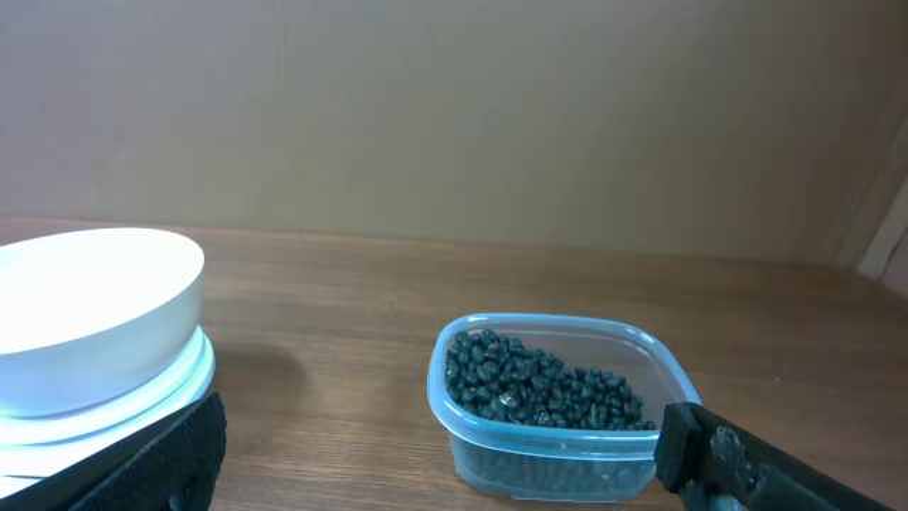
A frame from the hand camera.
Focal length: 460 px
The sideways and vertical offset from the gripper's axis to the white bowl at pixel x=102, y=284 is 11 in to the left and 4 in down.
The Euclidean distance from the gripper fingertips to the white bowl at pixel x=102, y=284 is 15 in.
